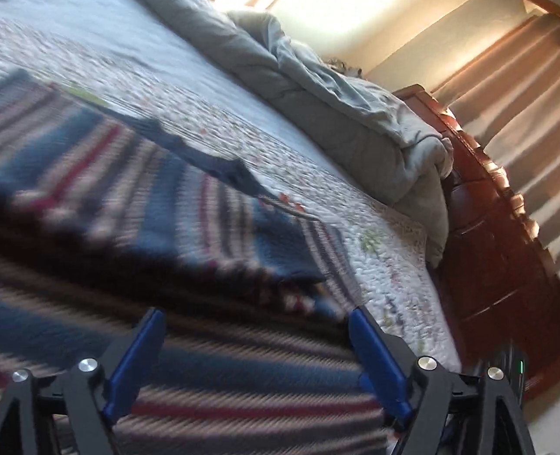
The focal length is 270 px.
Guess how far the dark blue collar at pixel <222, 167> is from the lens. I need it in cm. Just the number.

34.4

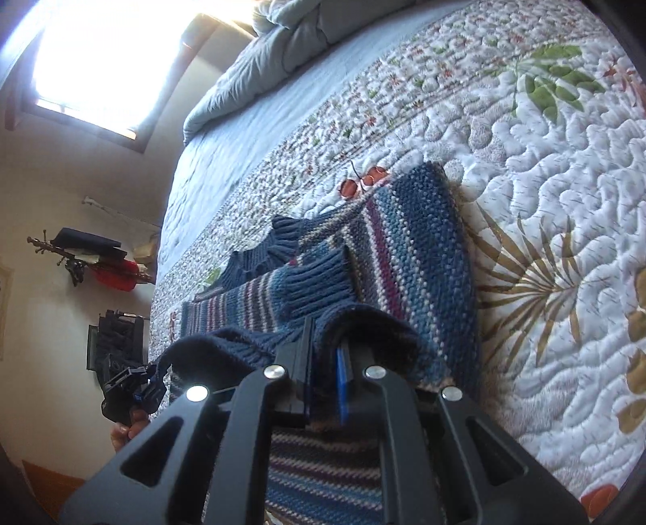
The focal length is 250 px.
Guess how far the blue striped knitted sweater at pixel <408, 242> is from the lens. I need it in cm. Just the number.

14.3

